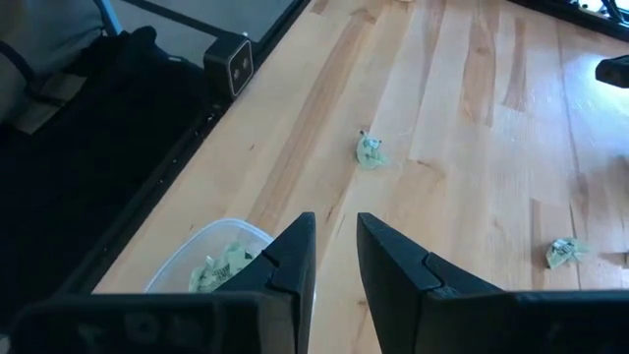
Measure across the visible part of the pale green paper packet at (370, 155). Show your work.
Actual size: about 3.7 cm
Endpoints: (364, 132), (374, 168)
Size in the image = sqrt((374 - 364)^2 + (168 - 132)^2) = 37 px
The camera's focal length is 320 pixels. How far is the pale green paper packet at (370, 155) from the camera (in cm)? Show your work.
Depth = focal length * actual size / size in the image = 320 * 3.7 / 37 = 32.0 cm
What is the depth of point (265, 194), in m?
0.28
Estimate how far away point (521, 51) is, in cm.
47.1
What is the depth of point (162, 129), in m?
0.49
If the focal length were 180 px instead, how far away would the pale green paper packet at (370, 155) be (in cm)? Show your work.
Depth = focal length * actual size / size in the image = 180 * 3.7 / 37 = 18.0 cm
